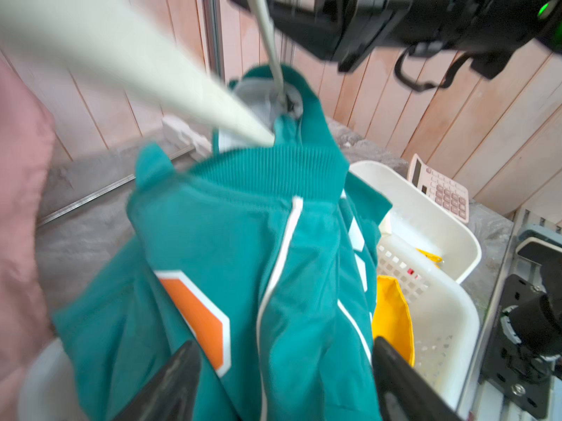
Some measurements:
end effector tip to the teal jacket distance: 46 millimetres.
